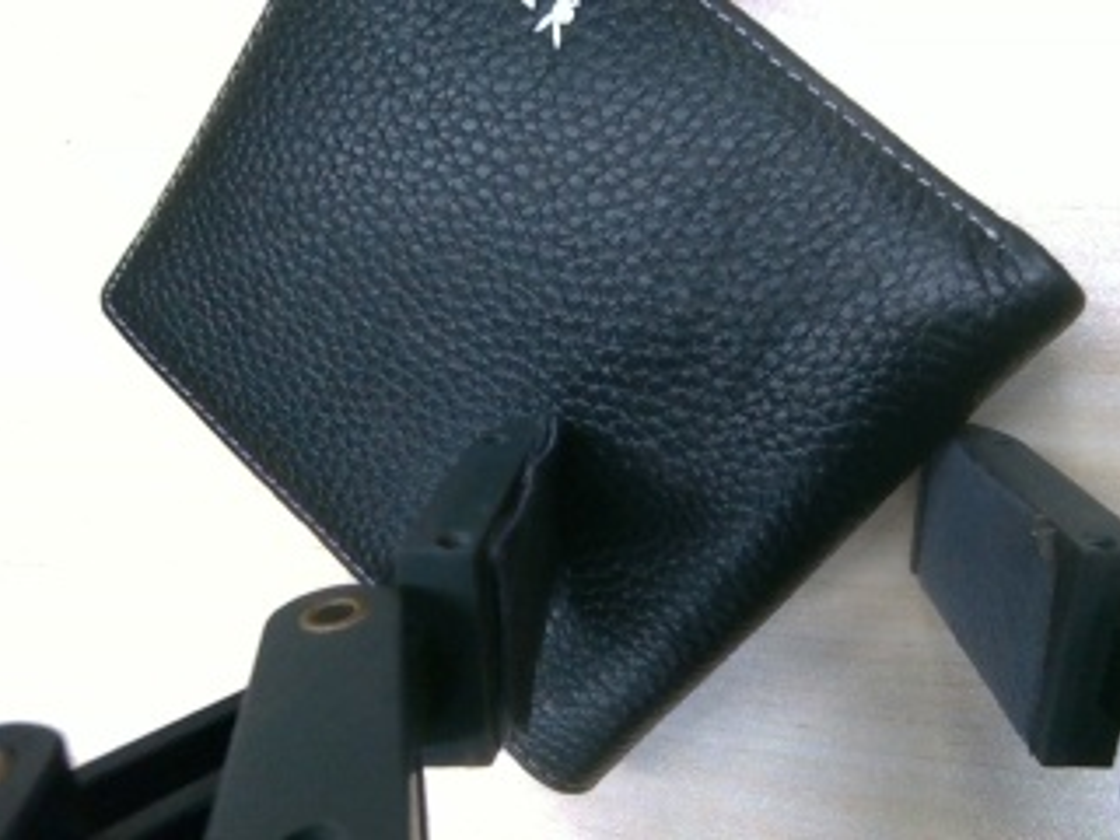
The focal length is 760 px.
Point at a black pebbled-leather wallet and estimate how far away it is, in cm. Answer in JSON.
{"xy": [593, 229], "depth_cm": 9.0}
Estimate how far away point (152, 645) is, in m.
0.17
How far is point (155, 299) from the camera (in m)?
0.13
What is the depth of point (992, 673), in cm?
8.1
